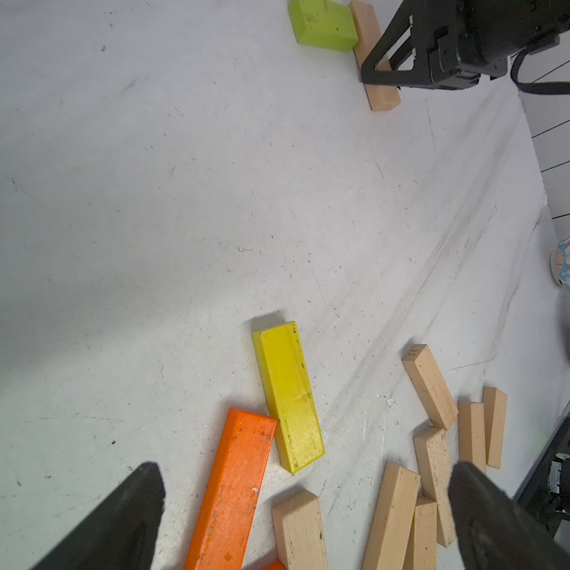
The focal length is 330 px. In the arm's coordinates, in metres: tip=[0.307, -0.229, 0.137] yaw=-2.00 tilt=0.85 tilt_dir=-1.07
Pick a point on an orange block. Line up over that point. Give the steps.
Orange block: at (232, 491)
Going straight down, the gripper lands at: (184, 415)
Offset right in the image ≈ 0.026 m
Offset up in the image ≈ -0.039 m
Image right, in the arm's axes = (cos(yaw), sin(yaw)) = (cos(-2.00), sin(-2.00)) = (-0.416, -0.909)
Image up, in the arm's axes = (-sin(yaw), cos(yaw)) = (0.909, -0.416)
Move = offset right × image right + offset up × image up = 0.026 × (-0.416, -0.909) + (-0.039) × (0.909, -0.416) = (-0.046, -0.007) m
Target = tip + move = (0.307, -0.229) + (-0.046, -0.007) = (0.261, -0.236) m
Distance to move = √((-0.046)² + (-0.007)²) = 0.047 m
Already lined up (within 0.02 m)? 0.047 ≥ 0.02, so no
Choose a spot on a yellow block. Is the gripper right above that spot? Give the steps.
Yellow block: at (278, 344)
Going straight down, the gripper lands at: (184, 415)
Offset right in the image ≈ 0.055 m
Offset up in the image ≈ 0.039 m
Image right, in the arm's axes = (cos(yaw), sin(yaw)) = (cos(-2.00), sin(-2.00)) = (-0.416, -0.909)
Image up, in the arm's axes = (-sin(yaw), cos(yaw)) = (0.909, -0.416)
Move = offset right × image right + offset up × image up = 0.055 × (-0.416, -0.909) + 0.039 × (0.909, -0.416) = (0.013, -0.066) m
Target = tip + move = (0.307, -0.229) + (0.013, -0.066) = (0.320, -0.295) m
Distance to move = √(0.013² + (-0.066)²) = 0.067 m
Lined up (within 0.02 m)? 0.067 ≥ 0.02, so no
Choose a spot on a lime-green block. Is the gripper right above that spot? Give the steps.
Lime-green block: at (323, 21)
Going straight down, the gripper lands at: (184, 415)
Offset right in the image ≈ 0.088 m
Offset up in the image ≈ 0.286 m
Image right, in the arm's axes = (cos(yaw), sin(yaw)) = (cos(-2.00), sin(-2.00)) = (-0.416, -0.909)
Image up, in the arm's axes = (-sin(yaw), cos(yaw)) = (0.909, -0.416)
Move = offset right × image right + offset up × image up = 0.088 × (-0.416, -0.909) + 0.286 × (0.909, -0.416) = (0.223, -0.199) m
Target = tip + move = (0.307, -0.229) + (0.223, -0.199) = (0.530, -0.428) m
Distance to move = √(0.223² + (-0.199)²) = 0.299 m
Lined up (within 0.02 m)? 0.299 ≥ 0.02, so no
